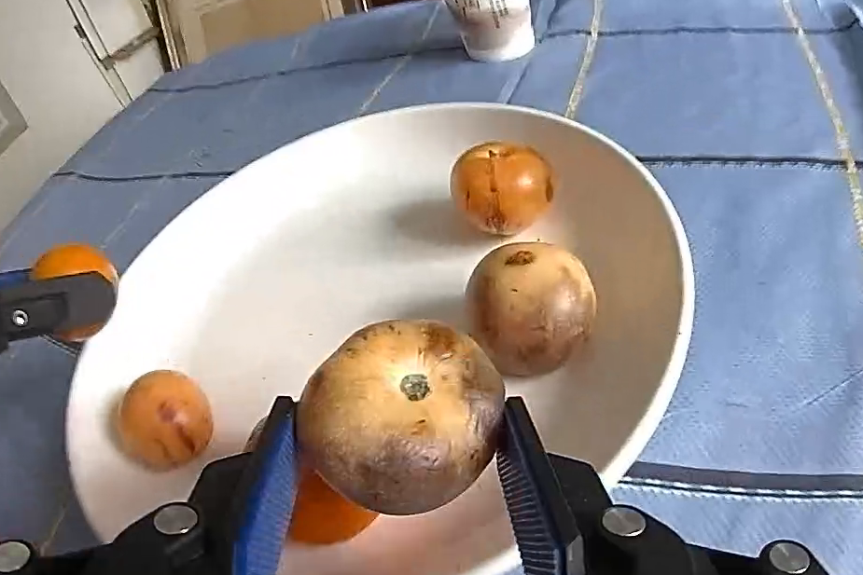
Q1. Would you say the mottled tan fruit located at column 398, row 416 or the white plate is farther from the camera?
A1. The white plate.

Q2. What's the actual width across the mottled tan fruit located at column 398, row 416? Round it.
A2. About 4 cm.

